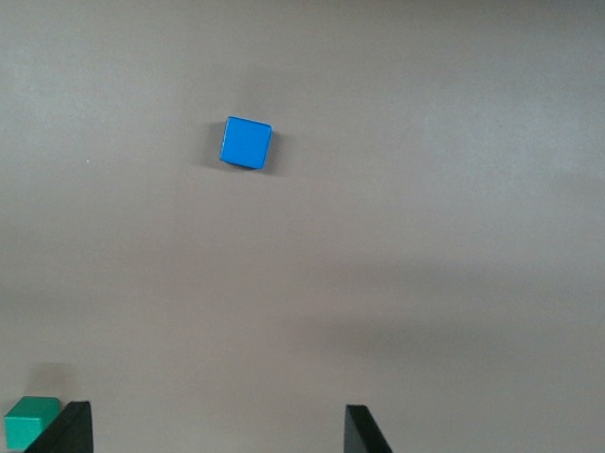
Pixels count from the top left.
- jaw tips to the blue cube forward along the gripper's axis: 33.0 cm
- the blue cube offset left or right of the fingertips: right: 0.8 cm
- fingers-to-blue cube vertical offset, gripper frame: up: 15.0 cm
